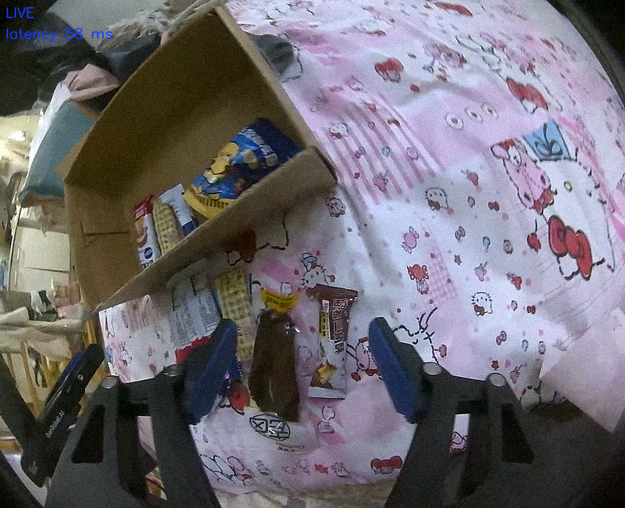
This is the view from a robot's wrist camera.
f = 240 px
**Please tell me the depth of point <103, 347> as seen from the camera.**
about 32.4 cm

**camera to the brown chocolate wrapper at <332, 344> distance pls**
about 17.3 cm

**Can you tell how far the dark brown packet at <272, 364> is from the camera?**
about 17.8 cm

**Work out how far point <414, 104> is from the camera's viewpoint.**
about 15.8 cm

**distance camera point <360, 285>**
about 17.1 cm

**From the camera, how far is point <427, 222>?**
about 15.5 cm

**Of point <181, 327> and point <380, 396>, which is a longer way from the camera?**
point <181, 327>

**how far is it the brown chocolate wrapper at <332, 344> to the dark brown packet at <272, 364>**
about 5.0 cm

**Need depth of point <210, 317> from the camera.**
about 20.7 cm

